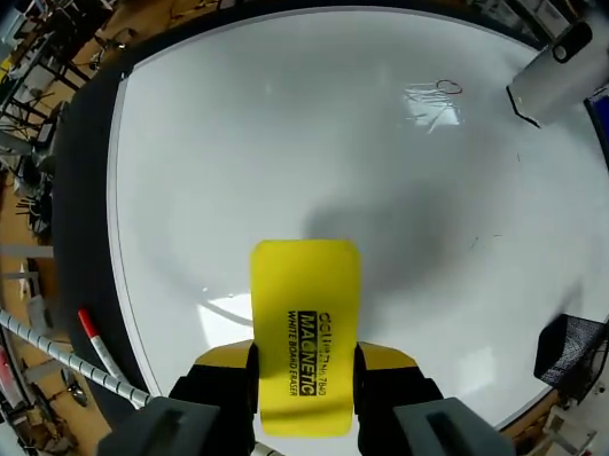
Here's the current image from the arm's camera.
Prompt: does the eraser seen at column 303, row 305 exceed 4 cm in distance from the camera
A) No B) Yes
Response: B) Yes

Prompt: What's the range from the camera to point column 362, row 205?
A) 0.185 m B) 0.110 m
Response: A) 0.185 m

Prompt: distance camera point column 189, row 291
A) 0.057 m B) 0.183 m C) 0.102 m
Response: B) 0.183 m

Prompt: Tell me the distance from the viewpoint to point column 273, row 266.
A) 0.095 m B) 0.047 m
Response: A) 0.095 m

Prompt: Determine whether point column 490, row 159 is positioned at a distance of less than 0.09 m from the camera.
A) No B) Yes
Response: A) No

